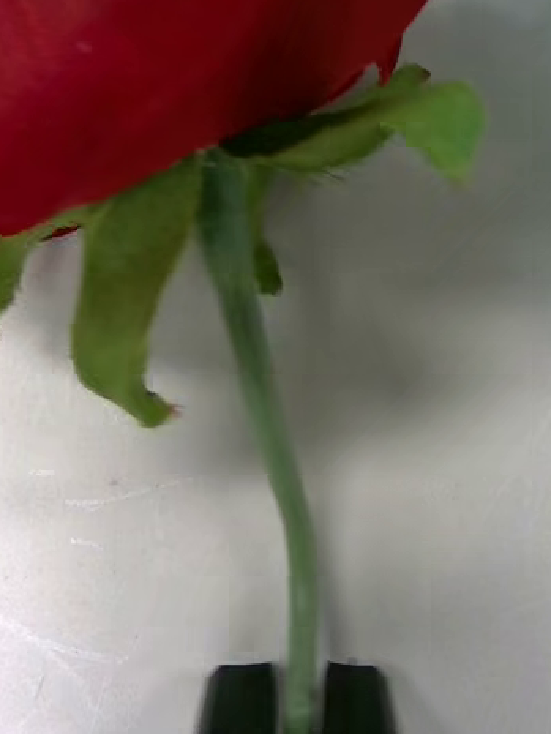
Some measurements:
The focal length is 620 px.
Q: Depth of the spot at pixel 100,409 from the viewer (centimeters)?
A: About 10.9cm.
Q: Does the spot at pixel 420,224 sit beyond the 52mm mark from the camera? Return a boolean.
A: True
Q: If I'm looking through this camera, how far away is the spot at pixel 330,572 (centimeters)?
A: About 10.7cm.
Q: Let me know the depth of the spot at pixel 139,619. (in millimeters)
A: About 107mm.
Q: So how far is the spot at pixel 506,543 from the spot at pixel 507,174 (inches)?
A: About 2.6in.
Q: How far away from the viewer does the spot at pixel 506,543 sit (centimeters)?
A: About 10.6cm.
